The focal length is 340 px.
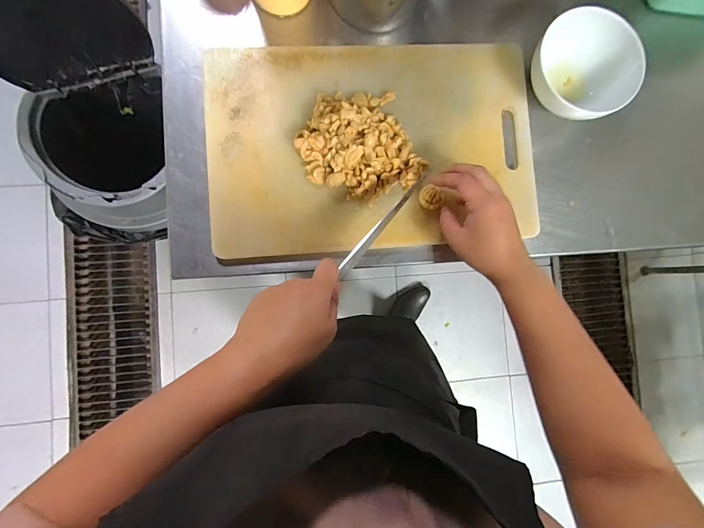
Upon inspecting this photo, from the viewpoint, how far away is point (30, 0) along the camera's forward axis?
53.2cm

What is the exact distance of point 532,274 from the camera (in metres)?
0.338

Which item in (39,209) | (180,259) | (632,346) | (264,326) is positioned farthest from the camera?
(632,346)

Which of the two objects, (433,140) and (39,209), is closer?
(433,140)

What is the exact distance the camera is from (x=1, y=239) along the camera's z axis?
1.277 m

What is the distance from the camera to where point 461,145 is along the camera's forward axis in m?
0.438

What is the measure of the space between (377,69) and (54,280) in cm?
142.2

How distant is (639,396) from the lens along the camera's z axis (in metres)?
1.483

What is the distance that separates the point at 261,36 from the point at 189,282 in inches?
40.30

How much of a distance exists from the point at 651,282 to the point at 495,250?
5.064 ft

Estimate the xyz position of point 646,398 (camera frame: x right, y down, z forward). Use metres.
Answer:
(1.248, 0.570, 1.460)

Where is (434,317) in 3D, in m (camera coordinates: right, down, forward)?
(0.318, 0.207, 1.331)

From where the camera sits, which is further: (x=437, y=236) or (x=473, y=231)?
(x=437, y=236)

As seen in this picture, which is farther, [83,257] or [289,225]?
[83,257]

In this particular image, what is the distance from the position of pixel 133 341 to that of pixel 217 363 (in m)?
1.535

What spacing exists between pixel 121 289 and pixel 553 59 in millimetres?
1641

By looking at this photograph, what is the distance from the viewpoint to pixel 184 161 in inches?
16.46

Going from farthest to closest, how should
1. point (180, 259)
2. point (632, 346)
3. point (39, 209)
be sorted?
point (632, 346), point (39, 209), point (180, 259)

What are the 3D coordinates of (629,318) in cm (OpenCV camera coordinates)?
(116.4, 22.7, 144.9)

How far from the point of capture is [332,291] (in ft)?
1.069

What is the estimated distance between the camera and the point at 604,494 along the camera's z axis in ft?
0.860

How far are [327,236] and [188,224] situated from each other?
0.167 metres

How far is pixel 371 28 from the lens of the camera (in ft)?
1.481
